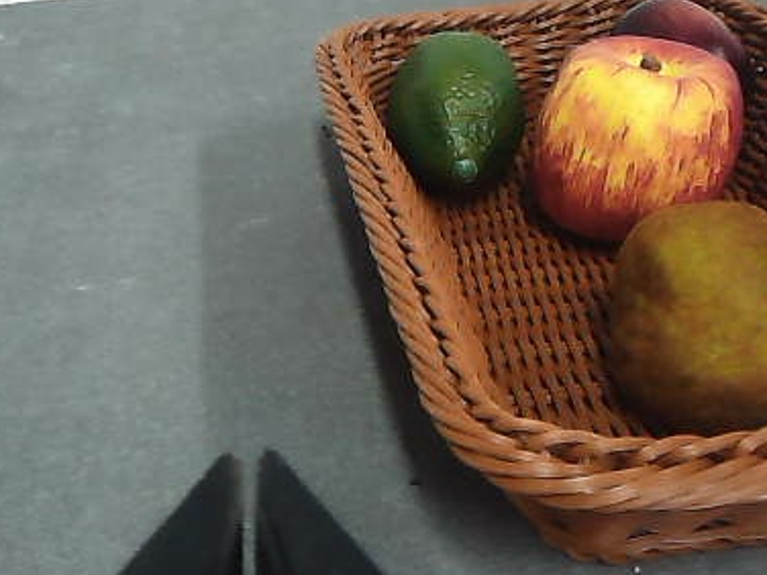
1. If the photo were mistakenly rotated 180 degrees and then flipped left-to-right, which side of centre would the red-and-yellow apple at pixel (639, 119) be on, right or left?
right
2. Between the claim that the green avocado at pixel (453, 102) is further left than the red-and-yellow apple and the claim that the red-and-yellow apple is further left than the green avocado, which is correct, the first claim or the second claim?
the first claim
